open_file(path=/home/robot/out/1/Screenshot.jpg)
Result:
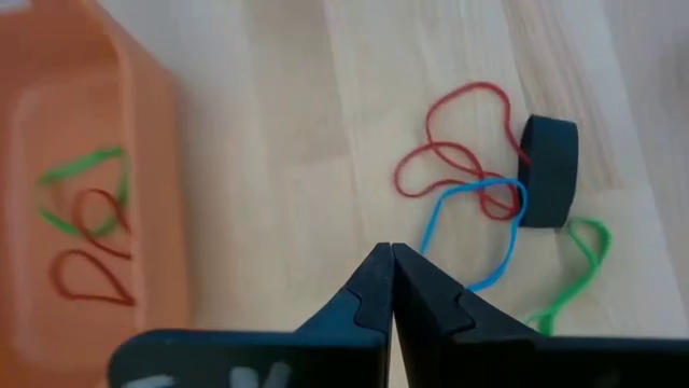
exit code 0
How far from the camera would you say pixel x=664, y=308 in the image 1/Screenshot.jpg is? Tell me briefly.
About 15.8 centimeters.
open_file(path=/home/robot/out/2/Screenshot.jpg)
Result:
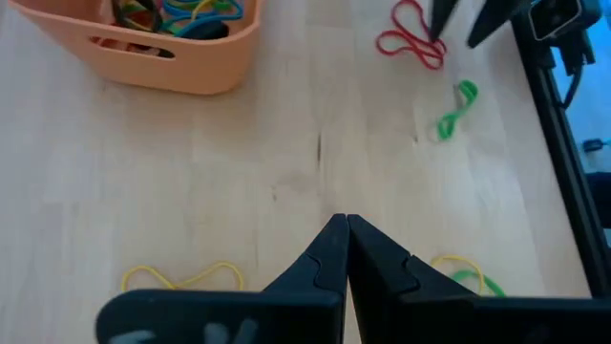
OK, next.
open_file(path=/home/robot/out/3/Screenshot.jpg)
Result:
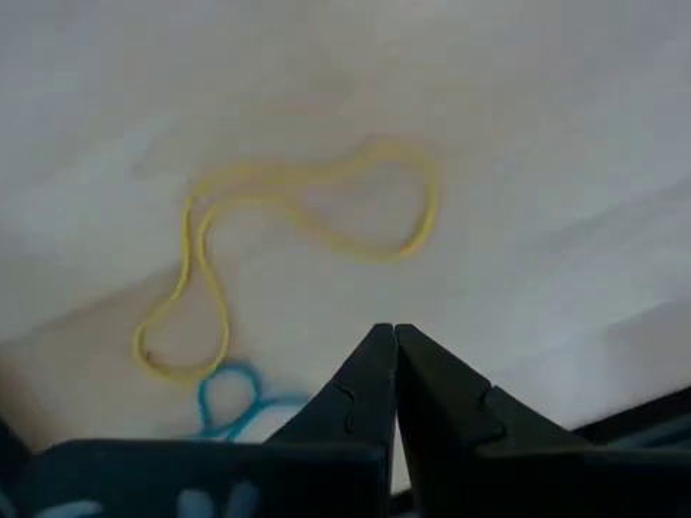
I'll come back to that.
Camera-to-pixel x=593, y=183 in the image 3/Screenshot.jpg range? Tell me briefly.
About 16.1 centimeters.
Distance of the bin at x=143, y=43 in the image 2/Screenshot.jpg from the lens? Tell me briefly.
Around 17.3 centimeters.
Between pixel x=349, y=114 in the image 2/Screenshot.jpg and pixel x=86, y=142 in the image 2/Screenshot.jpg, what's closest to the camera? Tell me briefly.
Pixel x=86, y=142 in the image 2/Screenshot.jpg, by the look of it.
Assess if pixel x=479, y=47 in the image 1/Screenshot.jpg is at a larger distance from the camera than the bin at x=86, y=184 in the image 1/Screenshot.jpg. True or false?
False.
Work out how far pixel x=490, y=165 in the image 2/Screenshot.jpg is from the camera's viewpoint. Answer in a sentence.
It's 27.6 centimeters away.
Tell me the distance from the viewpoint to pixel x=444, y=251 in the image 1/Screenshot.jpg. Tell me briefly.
About 17.7 centimeters from the camera.
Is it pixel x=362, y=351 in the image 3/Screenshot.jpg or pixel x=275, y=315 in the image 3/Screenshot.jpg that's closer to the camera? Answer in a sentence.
The closer one is pixel x=362, y=351 in the image 3/Screenshot.jpg.
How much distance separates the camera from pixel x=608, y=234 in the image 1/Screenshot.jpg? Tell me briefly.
16.1 centimeters.
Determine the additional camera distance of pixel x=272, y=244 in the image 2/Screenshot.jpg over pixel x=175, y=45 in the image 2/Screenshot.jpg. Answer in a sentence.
Depth difference is 4.7 centimeters.
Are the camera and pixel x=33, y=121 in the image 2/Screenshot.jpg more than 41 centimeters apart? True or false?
False.
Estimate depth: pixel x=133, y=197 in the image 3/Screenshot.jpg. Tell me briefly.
Looks like 15.3 centimeters.
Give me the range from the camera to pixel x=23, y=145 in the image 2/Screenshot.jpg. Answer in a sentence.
It's 20.8 centimeters away.
